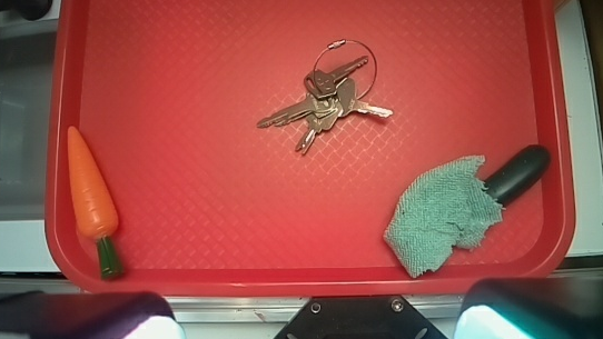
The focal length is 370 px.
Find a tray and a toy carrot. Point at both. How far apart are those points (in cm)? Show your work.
Tray: at (300, 278), depth ≈ 28.0 cm
Toy carrot: at (90, 199), depth ≈ 28.4 cm
Gap in the image plane ≈ 17.7 cm
Depth gap = 28.4 − 28.0 = 0.4 cm
Straight-line distance = √(gap in the image plane² + depth gap²) = √(17.7² + 0.4²) = 17.7 cm
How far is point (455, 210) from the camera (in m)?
0.278
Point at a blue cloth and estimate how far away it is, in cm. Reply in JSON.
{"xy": [441, 217], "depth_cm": 27.8}
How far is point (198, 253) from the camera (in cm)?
29.2
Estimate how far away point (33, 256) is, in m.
0.313
